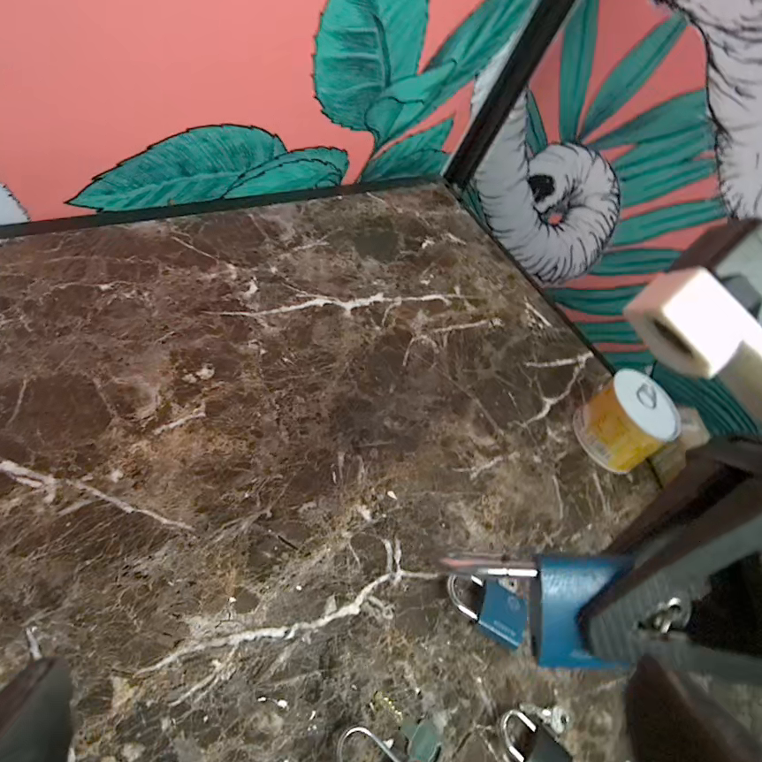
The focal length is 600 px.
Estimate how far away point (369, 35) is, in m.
0.625
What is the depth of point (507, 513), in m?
0.513
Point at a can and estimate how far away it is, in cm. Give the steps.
Position in the image: (628, 419)
Edge pixels: (591, 456), (662, 390)
Size in the image = √((662 - 591)² + (456 - 390)²) = 97 px
True size ≈ 9.4 cm
Distance from the camera = focal length · true size / size in the image = 600 · 9.4 / 97 = 58.1 cm
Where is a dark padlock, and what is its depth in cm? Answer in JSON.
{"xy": [546, 761], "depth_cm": 38.3}
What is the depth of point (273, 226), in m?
0.631
